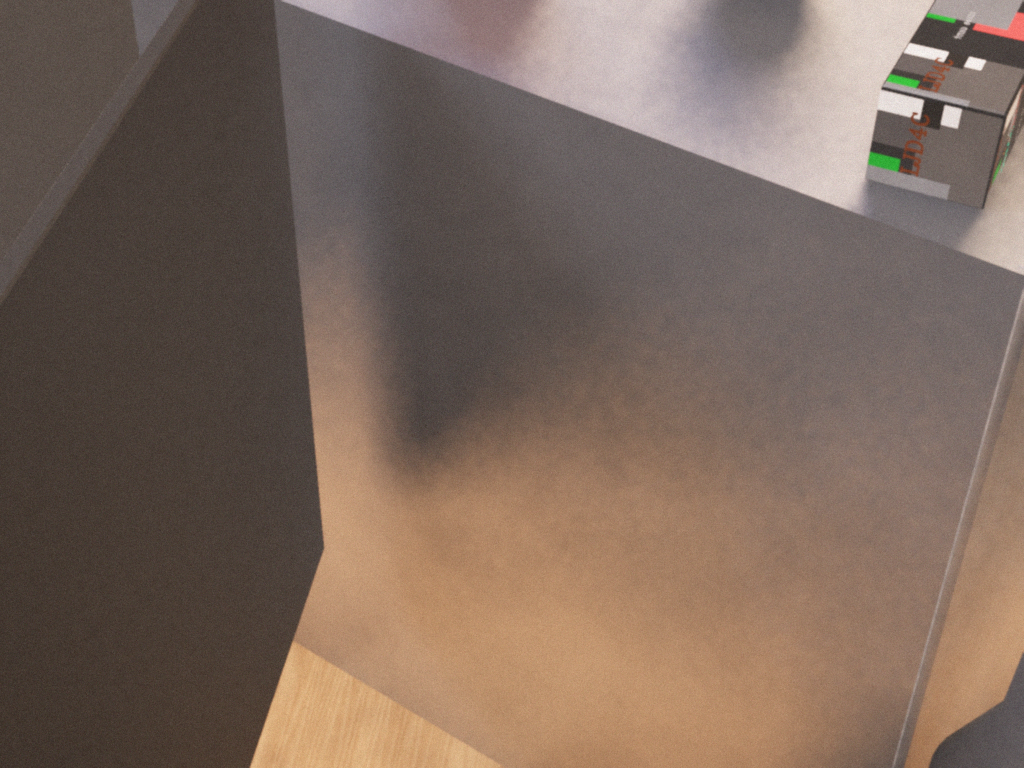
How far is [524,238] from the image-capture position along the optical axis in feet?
2.33

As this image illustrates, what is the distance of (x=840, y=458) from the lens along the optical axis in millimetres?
667

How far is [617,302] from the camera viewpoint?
2.283 feet

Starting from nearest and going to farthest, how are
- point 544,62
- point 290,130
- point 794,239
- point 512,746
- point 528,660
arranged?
1. point 794,239
2. point 544,62
3. point 290,130
4. point 528,660
5. point 512,746

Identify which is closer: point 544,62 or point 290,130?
point 544,62

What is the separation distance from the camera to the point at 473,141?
0.69m

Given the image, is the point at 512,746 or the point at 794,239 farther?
the point at 512,746

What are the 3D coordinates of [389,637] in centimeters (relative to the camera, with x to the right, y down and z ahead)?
(-7.4, 15.3, 96.4)

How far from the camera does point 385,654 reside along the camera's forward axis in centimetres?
97.8

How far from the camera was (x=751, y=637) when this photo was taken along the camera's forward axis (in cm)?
76.4

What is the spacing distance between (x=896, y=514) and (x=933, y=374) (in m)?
0.08

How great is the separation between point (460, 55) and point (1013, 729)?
376 millimetres

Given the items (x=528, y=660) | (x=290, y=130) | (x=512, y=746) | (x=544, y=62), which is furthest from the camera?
(x=512, y=746)

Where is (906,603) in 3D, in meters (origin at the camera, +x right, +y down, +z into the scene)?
(0.170, 0.095, 0.690)

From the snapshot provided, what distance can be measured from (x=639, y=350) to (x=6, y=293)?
0.32m

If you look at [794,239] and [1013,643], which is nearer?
[794,239]

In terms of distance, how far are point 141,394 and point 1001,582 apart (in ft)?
1.44

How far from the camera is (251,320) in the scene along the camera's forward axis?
700mm

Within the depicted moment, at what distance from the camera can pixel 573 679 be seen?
872mm

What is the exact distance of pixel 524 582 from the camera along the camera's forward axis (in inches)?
33.46

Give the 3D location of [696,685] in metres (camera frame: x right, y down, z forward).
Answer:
(0.093, 0.152, 0.809)

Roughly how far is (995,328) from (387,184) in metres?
0.29

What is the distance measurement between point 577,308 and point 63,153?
2.64 meters
